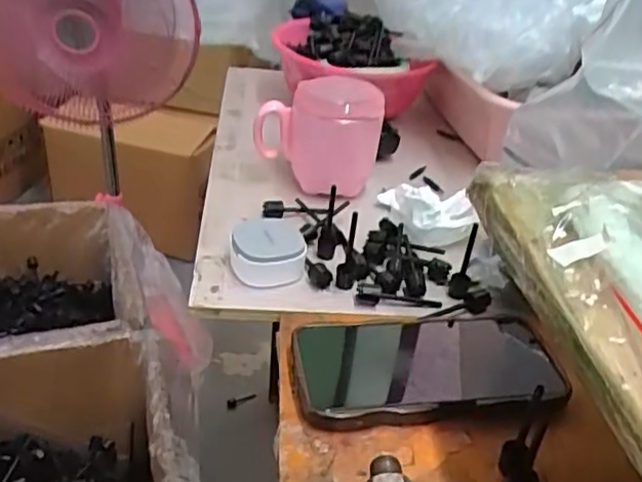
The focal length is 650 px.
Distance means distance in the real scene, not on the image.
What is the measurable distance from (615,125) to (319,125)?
0.247m

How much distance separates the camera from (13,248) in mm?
1052

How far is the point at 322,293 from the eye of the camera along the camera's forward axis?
18.78 inches

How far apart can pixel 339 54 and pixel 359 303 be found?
305mm

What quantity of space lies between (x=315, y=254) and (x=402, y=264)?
7.7 cm

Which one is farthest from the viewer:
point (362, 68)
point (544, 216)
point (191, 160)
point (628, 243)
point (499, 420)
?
point (191, 160)

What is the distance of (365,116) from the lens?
548 mm

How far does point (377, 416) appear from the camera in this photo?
377mm

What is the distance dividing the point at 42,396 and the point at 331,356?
0.360m

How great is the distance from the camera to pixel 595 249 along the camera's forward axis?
0.292m

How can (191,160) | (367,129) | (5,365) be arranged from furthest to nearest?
(191,160) → (5,365) → (367,129)

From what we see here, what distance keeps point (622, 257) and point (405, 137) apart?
419 mm

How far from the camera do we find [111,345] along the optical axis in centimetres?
79.0

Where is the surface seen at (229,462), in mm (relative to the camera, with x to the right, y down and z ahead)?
(-204, 492, 1456)

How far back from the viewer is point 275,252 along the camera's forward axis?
475mm

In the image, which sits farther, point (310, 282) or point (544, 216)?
point (310, 282)

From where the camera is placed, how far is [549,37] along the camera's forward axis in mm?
608

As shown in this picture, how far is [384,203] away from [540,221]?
281mm

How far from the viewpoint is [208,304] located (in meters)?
0.463

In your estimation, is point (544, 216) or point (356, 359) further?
point (356, 359)

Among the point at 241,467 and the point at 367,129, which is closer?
the point at 367,129

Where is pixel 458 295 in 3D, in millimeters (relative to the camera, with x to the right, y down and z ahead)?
(103, 41, 490)

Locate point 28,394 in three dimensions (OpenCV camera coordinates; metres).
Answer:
(-0.351, 0.184, 0.784)
